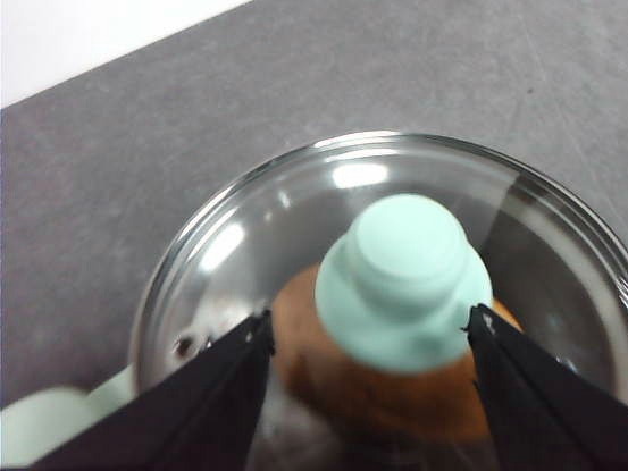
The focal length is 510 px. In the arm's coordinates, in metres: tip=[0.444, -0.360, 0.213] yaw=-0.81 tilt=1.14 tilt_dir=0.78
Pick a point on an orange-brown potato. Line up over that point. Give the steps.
Orange-brown potato: at (381, 396)
Spot straight below the gripper: (378, 352)
Offset right in the picture ~ 0.000 m
Offset up in the picture ~ -0.003 m
Picture right, in the arm's axes = (cos(yaw), sin(yaw)) = (cos(-0.81), sin(-0.81)) = (0.689, -0.724)
Picture up, in the arm's axes = (-sin(yaw), cos(yaw)) = (0.724, 0.689)
Move = offset right * picture right + offset up * picture up = 0.000 * (0.689, -0.724) + (-0.003) * (0.724, 0.689) = (-0.002, -0.002) m
Goal = tip + move = (0.444, -0.360) + (-0.002, -0.002) = (0.442, -0.362) m
Length of the move = sqrt((-0.002)**2 + (-0.002)**2) = 0.003 m
Lined up before the move (within 0.02 m)? 0.003 < 0.02, so yes
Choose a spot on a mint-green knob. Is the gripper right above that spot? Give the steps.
Mint-green knob: at (398, 279)
Spot straight below the gripper: (378, 352)
Offset right in the picture ~ 0.006 m
Offset up in the picture ~ 0.008 m
Picture right, in the arm's axes = (cos(yaw), sin(yaw)) = (cos(-0.81), sin(-0.81)) = (0.689, -0.724)
Picture up, in the arm's axes = (-sin(yaw), cos(yaw)) = (0.724, 0.689)
Move = offset right * picture right + offset up * picture up = 0.006 * (0.689, -0.724) + 0.008 * (0.724, 0.689) = (0.010, 0.001) m
Goal = tip + move = (0.444, -0.360) + (0.010, 0.001) = (0.454, -0.359) m
Length of the move = sqrt(0.010**2 + 0.001**2) = 0.010 m
Lined up (within 0.02 m)? 0.010 < 0.02, so yes
